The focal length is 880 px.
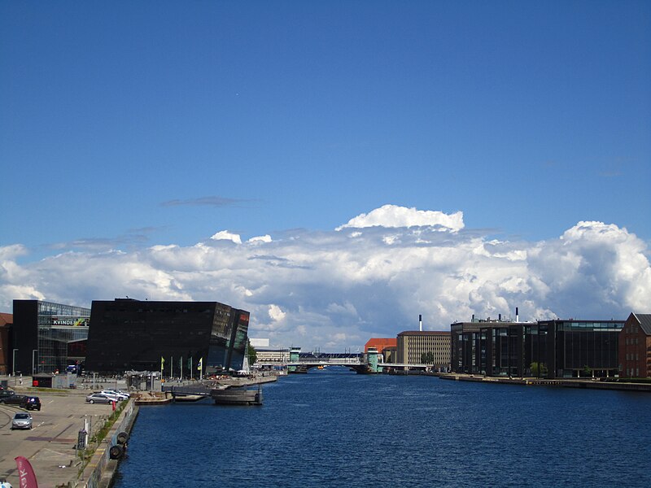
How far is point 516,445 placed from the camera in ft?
235

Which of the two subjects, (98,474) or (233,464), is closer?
(98,474)

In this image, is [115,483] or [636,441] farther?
[636,441]

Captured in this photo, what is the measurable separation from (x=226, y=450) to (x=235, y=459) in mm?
5417

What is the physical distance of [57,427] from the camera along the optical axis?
65.5m

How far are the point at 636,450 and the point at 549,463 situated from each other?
37.9 ft

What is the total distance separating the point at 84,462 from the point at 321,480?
14.4m

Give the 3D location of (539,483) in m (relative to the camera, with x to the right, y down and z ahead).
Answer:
(12.87, 14.38, 52.81)

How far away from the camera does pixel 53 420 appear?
70812 millimetres

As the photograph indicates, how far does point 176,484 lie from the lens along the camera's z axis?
50.7m

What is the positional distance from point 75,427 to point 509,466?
3195cm

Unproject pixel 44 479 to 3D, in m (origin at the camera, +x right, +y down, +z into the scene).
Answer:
(-13.10, 10.98, 41.00)

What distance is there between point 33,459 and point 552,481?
30242 mm

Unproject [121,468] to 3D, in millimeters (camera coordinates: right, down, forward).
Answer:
(-12921, 14262, 55781)

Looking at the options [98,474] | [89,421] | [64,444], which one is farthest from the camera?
[89,421]

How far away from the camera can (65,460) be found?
154 ft

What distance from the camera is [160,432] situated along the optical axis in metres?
78.3

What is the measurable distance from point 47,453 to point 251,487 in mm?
11588

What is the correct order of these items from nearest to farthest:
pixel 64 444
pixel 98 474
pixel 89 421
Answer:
pixel 98 474, pixel 64 444, pixel 89 421

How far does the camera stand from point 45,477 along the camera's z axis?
137 ft

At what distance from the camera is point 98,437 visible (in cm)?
5822

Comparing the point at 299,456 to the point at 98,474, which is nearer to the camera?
the point at 98,474

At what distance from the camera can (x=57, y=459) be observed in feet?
155
